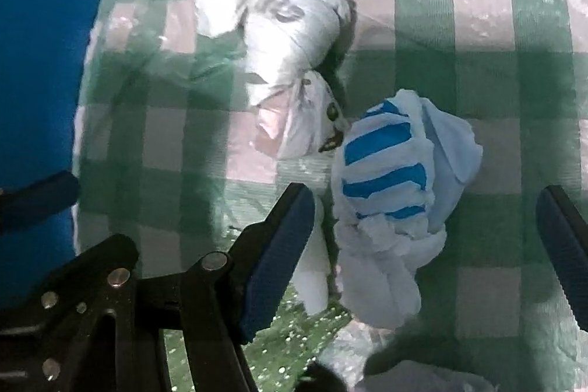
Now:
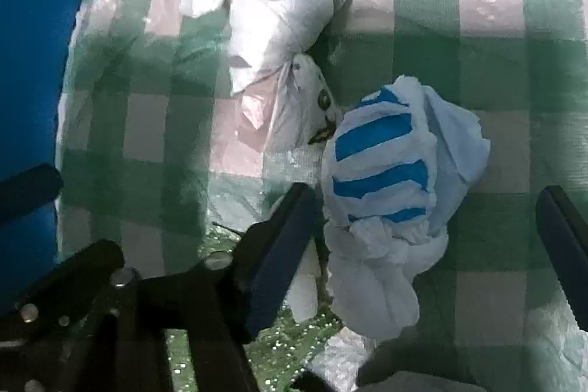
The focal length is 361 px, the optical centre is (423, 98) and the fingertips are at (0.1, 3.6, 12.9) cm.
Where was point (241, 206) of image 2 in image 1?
[256, 210]
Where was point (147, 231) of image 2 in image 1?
[165, 234]
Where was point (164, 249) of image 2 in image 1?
[181, 251]
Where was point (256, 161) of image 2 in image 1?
[270, 169]
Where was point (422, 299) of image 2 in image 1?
[424, 291]
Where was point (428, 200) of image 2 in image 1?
[427, 199]
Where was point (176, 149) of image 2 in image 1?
[193, 158]
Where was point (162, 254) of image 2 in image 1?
[180, 255]
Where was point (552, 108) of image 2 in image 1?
[541, 115]
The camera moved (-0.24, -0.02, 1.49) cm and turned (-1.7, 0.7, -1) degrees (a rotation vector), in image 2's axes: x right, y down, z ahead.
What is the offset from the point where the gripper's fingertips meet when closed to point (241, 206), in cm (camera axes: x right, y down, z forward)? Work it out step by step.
In image 1: (256, 210)
Lens distortion: large, but it mostly cancels out here
With the camera's turn undone = (256, 210) rotated by (1.7, -0.7, 1) degrees = (250, 196)
Disparity in y = 196 − 206 = -10 px
Pixels from centre = 196 − 98 = 98 px
Depth = (focal length × move down − pixels from centre × move ahead) ÷ disparity = (361 × (-0.02) − 98 × 1.49) ÷ (-10) = (-7.22 − 146.02) ÷ (-10) = -153.24 ÷ (-10) = 15.3 cm
Right of the camera ≈ -8.8 cm
Down from the camera ≈ 5.2 cm
From the fingertips = (right, down, depth) − fingertips = (-8.8, 5.2, 15.3) − (0.1, 3.6, 12.9) = (-8.9, 1.6, 2.4) cm
Would the fingertips close on that exact spot? no
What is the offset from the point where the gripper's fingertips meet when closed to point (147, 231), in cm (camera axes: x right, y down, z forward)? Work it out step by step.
In image 1: (165, 234)
Lens distortion: too large to triangulate
Depth by eye ≈ 13.6 cm
Right of the camera ≈ -14.3 cm
Down from the camera ≈ 6.9 cm
From the fingertips = (right, down, depth) − fingertips = (-14.3, 6.9, 13.6) − (0.1, 3.6, 12.9) = (-14.4, 3.3, 0.7) cm
Would the fingertips close on that exact spot? no
